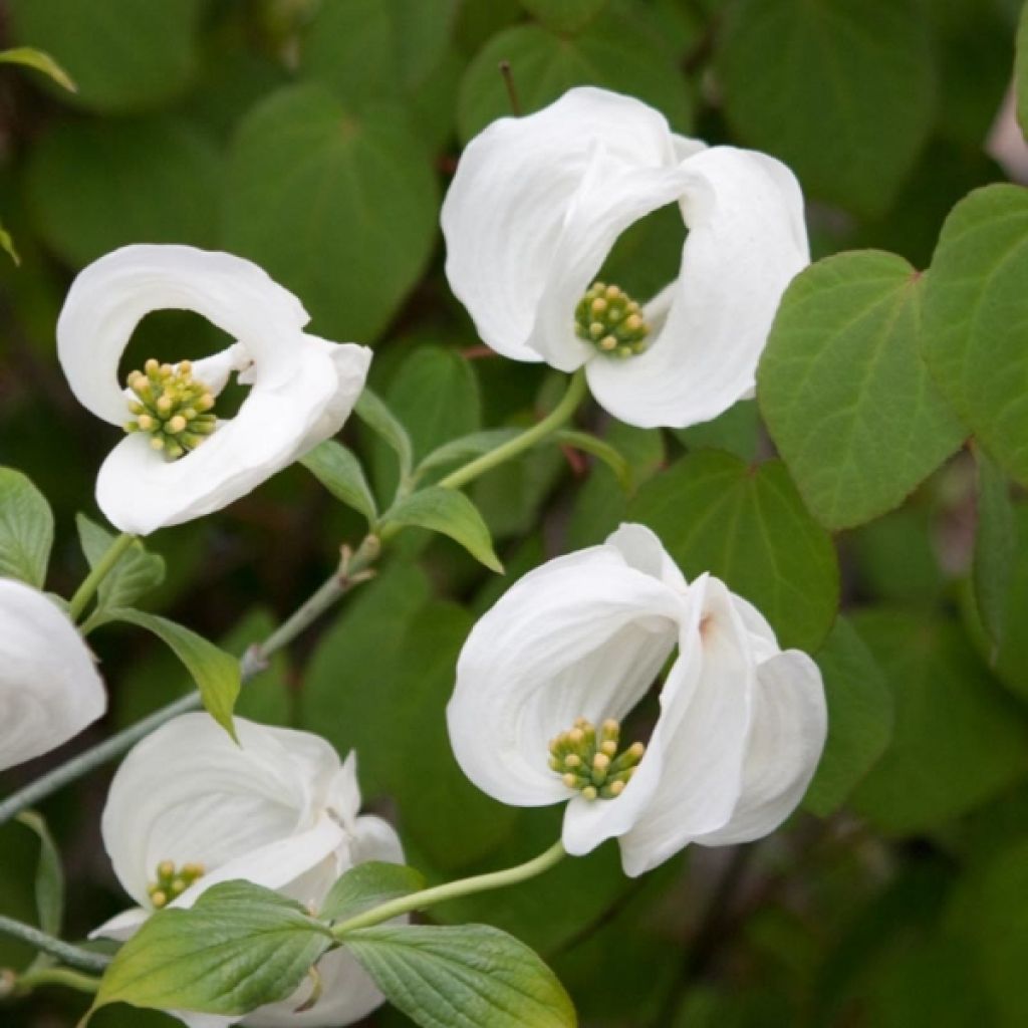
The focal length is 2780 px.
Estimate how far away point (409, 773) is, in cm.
47.3
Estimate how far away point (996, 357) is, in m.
0.388
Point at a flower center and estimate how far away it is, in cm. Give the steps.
Position in the image: (171, 408)
Edge pixels: (146, 361), (195, 448)
Span in pixels = sqrt((195 - 146)**2 + (448 - 361)**2) = 100 px
Real span ~ 1.4 cm
Distance from the camera = focal length * real span / span in pixels = 2780 * 1.4 / 100 = 38.9 cm
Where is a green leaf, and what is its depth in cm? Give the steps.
Position in the image: (853, 389)
Edge pixels: (843, 255), (861, 522)
Span in pixels = sqrt((861 - 843)**2 + (522 - 255)**2) = 268 px
Real span ~ 3.8 cm
Distance from the camera = focal length * real span / span in pixels = 2780 * 3.8 / 268 = 39.4 cm
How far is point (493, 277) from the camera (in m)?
0.413
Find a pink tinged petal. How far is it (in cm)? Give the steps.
Position in the image: (699, 733)
Edge pixels: (654, 866), (730, 593)
Span in pixels = sqrt((730 - 654)**2 + (866 - 593)**2) = 283 px
Real span ~ 3.8 cm
Distance from the camera = focal length * real span / span in pixels = 2780 * 3.8 / 283 = 37.3 cm
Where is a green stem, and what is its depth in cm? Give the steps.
Position in the image: (452, 891)
Edge pixels: (332, 931), (566, 854)
Span in pixels = sqrt((566 - 332)**2 + (931 - 854)**2) = 246 px
Real span ~ 3.3 cm
Distance from the camera = focal length * real span / span in pixels = 2780 * 3.3 / 246 = 37.3 cm
